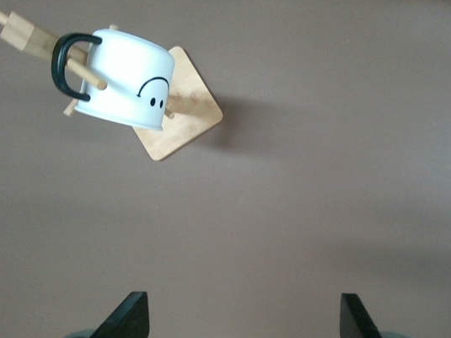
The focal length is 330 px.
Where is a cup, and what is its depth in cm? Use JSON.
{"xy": [136, 67], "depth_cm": 33.2}
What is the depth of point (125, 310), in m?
0.13
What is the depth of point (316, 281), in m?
0.61
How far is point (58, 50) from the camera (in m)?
0.30
